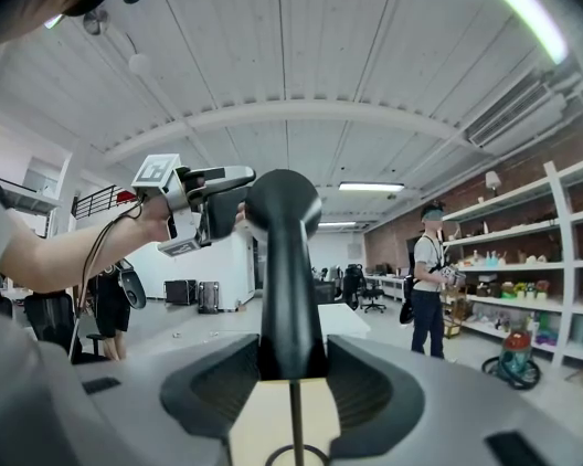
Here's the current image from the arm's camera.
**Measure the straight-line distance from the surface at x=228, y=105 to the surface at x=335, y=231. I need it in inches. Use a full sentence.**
The surface at x=228, y=105 and the surface at x=335, y=231 are 164.0 in apart.

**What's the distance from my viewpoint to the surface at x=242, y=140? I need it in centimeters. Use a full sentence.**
Along the camera's viewing axis, the surface at x=242, y=140 is 203.7 cm out.

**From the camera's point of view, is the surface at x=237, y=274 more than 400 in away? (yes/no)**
No.

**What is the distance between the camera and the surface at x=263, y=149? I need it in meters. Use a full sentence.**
In camera coordinates, the surface at x=263, y=149 has a depth of 2.241 m.

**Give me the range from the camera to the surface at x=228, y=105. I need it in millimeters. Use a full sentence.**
Measured from the camera, the surface at x=228, y=105 is 1478 mm away.

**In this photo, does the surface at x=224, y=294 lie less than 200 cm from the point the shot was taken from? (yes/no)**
No.

